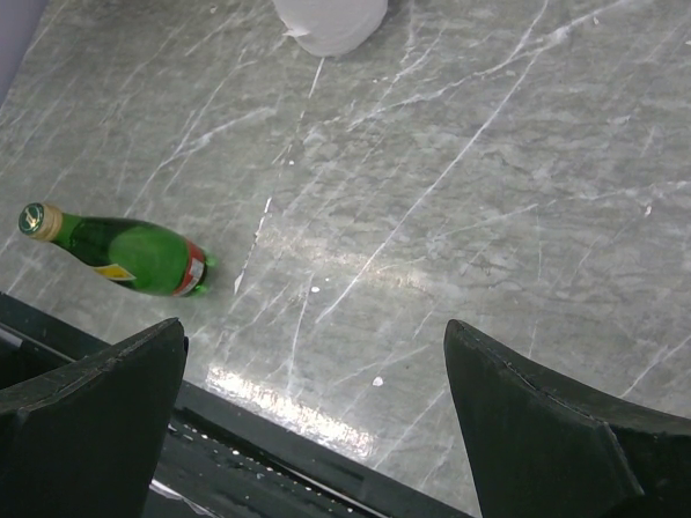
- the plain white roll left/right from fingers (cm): 0.2 to the right
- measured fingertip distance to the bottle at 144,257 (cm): 30.4
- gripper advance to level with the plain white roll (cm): 40.4
